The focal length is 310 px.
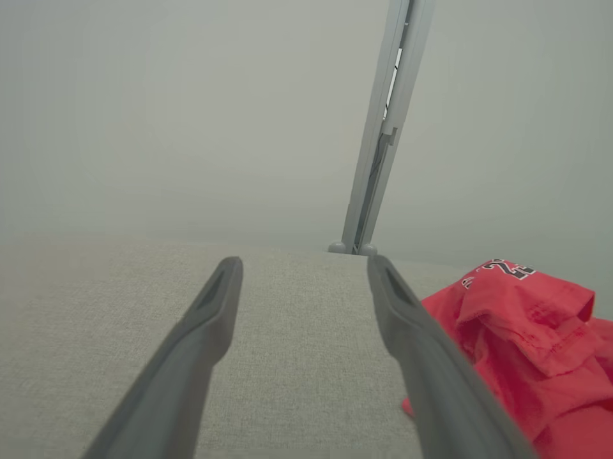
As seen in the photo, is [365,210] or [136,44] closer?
[136,44]

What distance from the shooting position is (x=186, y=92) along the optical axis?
0.574 metres

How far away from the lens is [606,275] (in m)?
0.772

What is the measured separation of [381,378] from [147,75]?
60.7 cm

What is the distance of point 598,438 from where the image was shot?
178 mm

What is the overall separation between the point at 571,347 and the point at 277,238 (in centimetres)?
57.0

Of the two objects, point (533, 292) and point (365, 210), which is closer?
point (533, 292)

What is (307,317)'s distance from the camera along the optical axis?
0.298 m

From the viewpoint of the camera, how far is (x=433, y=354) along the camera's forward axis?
0.069 m

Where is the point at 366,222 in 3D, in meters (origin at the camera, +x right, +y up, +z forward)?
(0.134, 0.015, 0.713)

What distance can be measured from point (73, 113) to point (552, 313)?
76.2cm

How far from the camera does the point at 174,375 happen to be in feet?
0.215

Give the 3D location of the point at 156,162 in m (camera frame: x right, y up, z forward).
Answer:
(-0.301, 0.134, 0.633)

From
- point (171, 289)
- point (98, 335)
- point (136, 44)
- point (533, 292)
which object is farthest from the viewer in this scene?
point (136, 44)

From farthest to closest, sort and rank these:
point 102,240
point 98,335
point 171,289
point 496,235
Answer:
point 496,235 > point 102,240 > point 171,289 > point 98,335

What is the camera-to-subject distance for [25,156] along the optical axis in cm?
61.8

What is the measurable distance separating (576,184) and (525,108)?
22.1 centimetres

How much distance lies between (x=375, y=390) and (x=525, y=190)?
64.5 centimetres

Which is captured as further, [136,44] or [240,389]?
[136,44]

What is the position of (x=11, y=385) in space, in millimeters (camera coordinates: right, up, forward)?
(-198, -105, 207)

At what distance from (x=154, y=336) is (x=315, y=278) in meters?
0.172

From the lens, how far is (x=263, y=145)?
622 millimetres

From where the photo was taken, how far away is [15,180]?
0.640 metres
